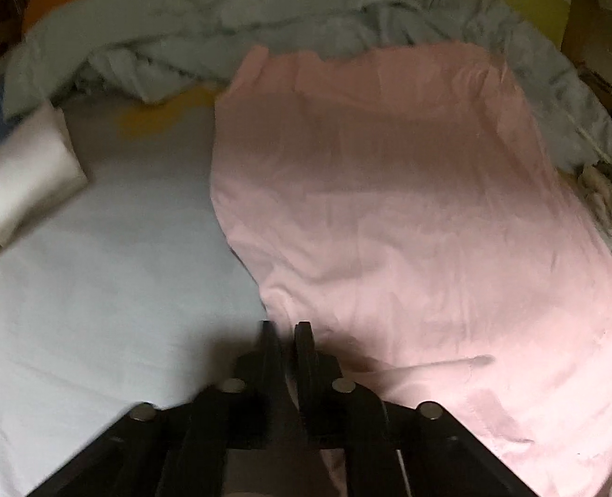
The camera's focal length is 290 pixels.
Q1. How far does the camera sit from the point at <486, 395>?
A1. Roughly 0.115m.

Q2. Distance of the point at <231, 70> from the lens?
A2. Roughly 0.323m.

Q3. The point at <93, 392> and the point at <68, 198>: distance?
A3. Roughly 0.157m.

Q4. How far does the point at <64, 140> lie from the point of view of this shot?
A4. Roughly 0.145m.

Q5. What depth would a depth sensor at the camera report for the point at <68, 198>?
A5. Roughly 0.166m.

